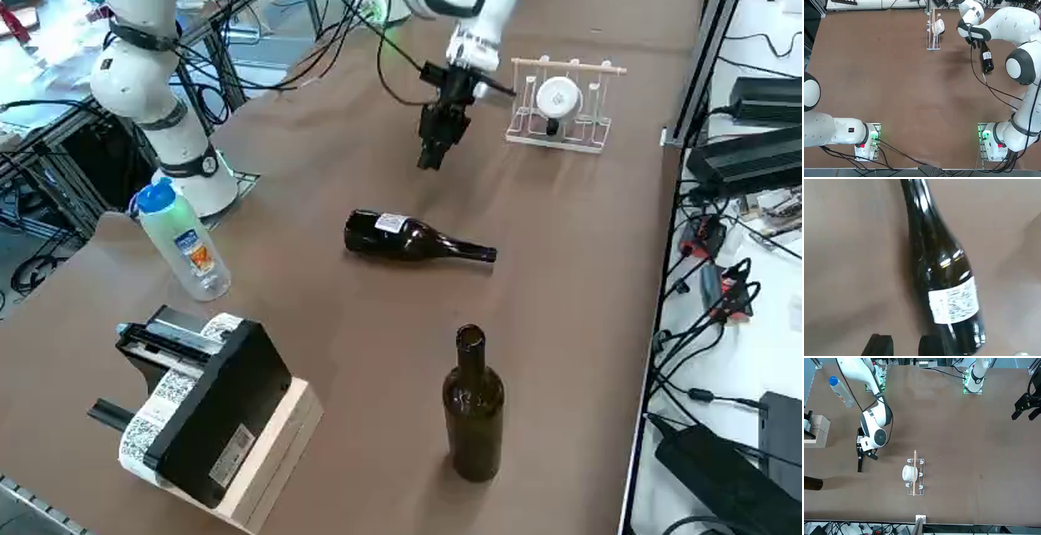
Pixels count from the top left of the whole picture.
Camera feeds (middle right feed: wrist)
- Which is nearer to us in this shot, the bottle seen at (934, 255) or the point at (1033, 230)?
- the bottle seen at (934, 255)
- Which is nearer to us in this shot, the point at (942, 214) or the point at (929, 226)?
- the point at (929, 226)
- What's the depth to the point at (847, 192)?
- 25.9 cm
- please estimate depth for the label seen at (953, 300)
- 27.2 cm
